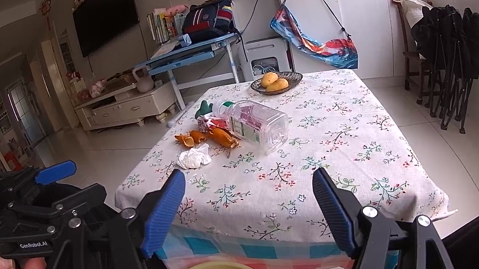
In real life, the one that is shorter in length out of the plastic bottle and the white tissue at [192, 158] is the white tissue.
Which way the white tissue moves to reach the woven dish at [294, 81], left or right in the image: right.
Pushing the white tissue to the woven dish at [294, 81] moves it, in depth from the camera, farther
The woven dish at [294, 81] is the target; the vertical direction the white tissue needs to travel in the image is up.
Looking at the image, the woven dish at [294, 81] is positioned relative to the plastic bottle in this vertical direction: up.
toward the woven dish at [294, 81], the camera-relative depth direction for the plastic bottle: farther
